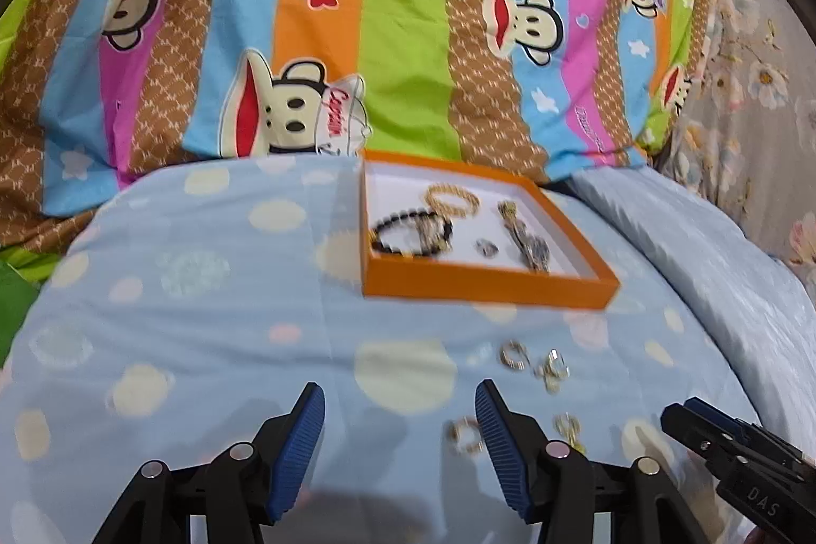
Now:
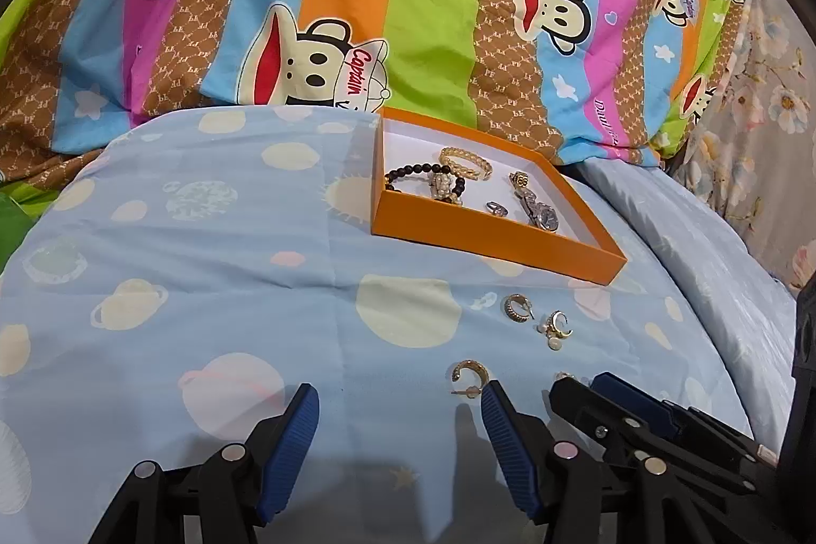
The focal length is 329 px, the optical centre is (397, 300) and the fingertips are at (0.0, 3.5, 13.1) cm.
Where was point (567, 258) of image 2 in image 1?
[562, 292]
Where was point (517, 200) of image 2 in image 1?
[507, 232]
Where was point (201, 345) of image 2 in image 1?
[212, 426]
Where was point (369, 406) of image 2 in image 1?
[375, 473]
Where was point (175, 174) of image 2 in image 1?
[167, 246]
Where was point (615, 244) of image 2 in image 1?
[608, 268]
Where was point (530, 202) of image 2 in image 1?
[520, 234]
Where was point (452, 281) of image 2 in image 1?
[446, 339]
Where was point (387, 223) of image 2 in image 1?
[378, 284]
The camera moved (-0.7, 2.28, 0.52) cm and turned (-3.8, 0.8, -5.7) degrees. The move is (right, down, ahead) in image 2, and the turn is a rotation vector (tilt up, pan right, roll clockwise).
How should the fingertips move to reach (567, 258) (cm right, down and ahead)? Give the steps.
Same point in image 1: (562, 292)
Lens distortion: too large to triangulate
Estimated depth ~ 21.8 cm
Right of the camera ~ 12.5 cm
Down from the camera ~ -3.1 cm
From the fingertips = (right, down, depth) - fingertips = (12.5, -3.1, 21.8) - (0.0, 3.5, 13.1) = (12.5, -6.6, 8.7) cm
Would the fingertips close on that exact spot? no
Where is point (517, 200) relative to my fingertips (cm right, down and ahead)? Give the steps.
Same point in image 1: (507, 232)
Lens distortion: too large to triangulate
Estimated depth ~ 29.9 cm
Right of the camera ~ 11.8 cm
Down from the camera ~ -9.9 cm
From the fingertips = (right, down, depth) - fingertips = (11.8, -9.9, 29.9) - (0.0, 3.5, 13.1) = (11.8, -13.4, 16.8) cm
Would the fingertips close on that exact spot? no
